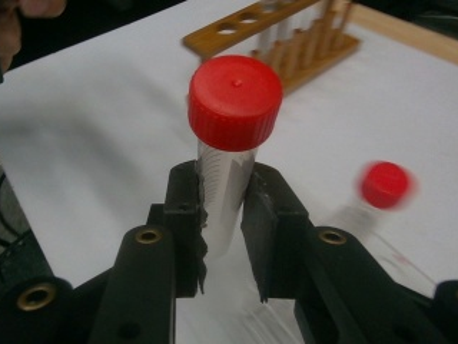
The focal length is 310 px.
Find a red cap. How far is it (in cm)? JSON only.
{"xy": [387, 181], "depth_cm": 13.5}
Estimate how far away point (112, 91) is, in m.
0.39
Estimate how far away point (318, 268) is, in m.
0.06
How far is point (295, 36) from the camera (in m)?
0.32
